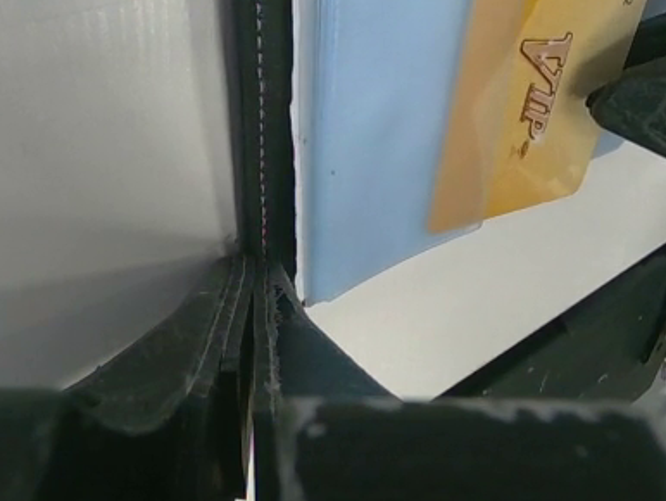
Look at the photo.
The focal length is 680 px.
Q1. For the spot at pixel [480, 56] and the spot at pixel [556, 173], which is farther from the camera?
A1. the spot at pixel [556, 173]

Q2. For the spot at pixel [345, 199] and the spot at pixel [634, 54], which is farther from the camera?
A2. the spot at pixel [634, 54]

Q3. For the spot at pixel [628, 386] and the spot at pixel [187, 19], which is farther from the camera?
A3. the spot at pixel [628, 386]

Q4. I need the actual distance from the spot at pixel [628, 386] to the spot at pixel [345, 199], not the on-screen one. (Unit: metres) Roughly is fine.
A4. ~0.35 meters

